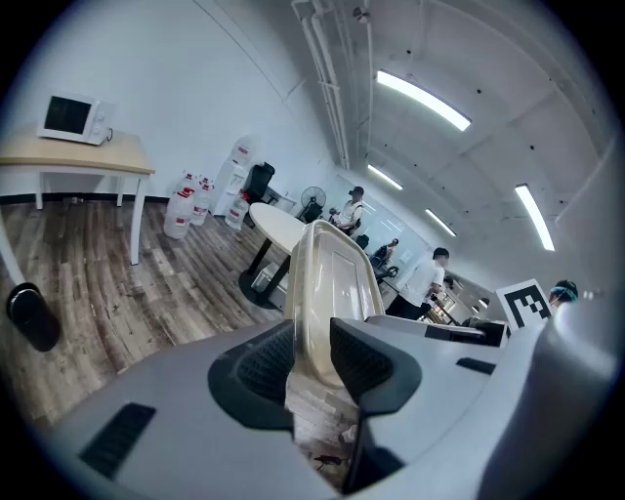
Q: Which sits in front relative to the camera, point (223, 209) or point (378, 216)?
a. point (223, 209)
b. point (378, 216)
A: a. point (223, 209)
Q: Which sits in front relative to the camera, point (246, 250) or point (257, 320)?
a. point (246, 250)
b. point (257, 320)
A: b. point (257, 320)
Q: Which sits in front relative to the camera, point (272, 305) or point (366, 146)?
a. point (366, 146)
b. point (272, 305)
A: b. point (272, 305)
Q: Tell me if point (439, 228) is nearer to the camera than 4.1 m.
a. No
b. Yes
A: a. No
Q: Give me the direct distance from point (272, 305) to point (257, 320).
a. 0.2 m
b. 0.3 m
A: b. 0.3 m
